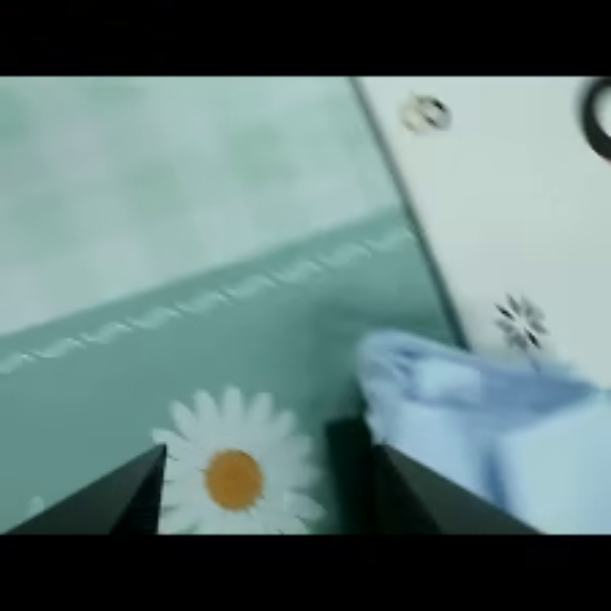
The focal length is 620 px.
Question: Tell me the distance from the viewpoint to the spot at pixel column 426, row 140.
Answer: 46.3 centimetres.

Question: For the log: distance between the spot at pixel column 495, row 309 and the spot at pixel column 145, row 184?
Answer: 26.6 centimetres.

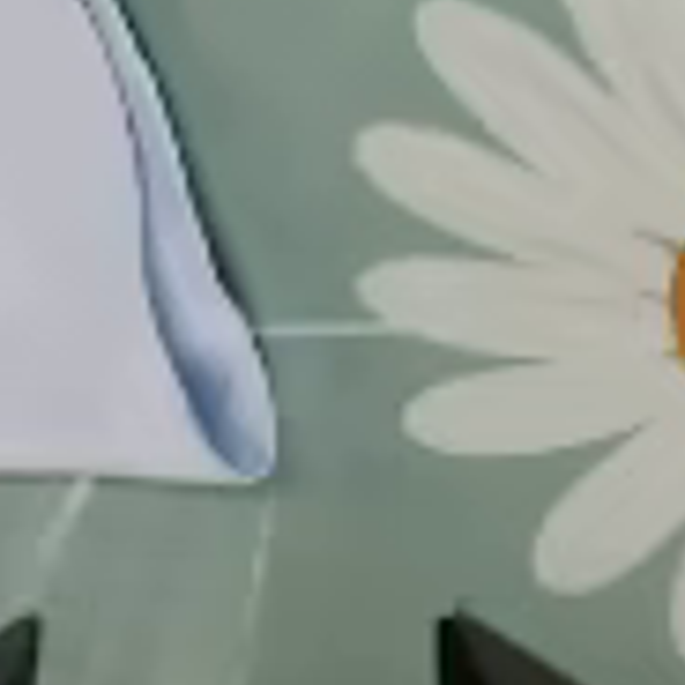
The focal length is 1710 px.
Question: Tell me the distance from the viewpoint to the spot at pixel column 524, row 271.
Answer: 21.9 centimetres.

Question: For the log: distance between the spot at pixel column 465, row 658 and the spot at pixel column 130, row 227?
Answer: 8.5 centimetres.

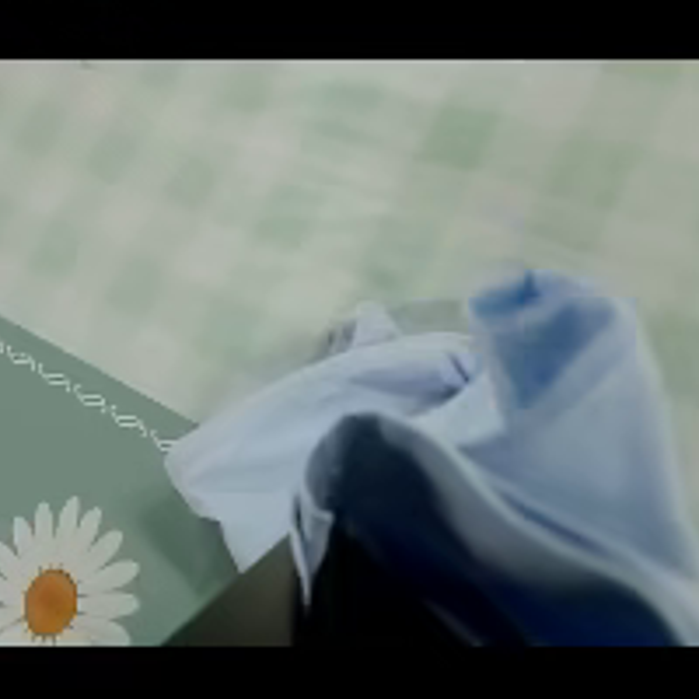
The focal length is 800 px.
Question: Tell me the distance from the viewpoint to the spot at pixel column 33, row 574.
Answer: 45.5 centimetres.

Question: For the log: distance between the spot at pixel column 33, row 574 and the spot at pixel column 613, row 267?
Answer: 36.2 centimetres.

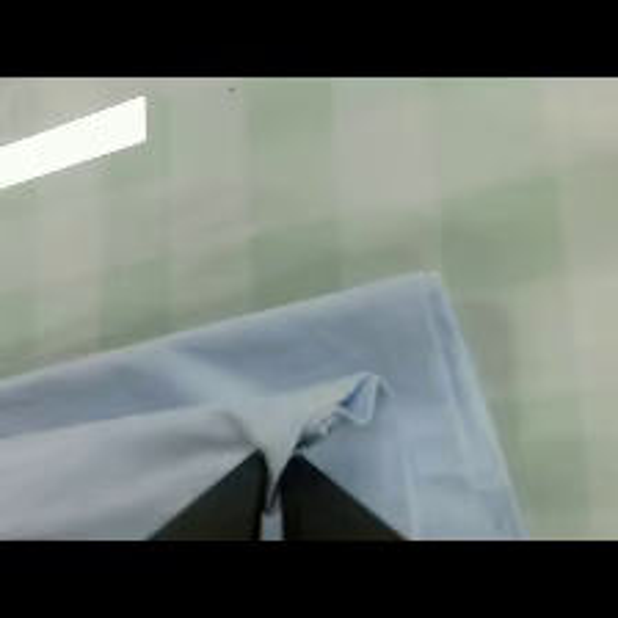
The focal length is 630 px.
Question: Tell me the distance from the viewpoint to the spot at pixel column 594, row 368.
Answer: 20.7 centimetres.

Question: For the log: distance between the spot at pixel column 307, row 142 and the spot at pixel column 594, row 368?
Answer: 14.2 centimetres.

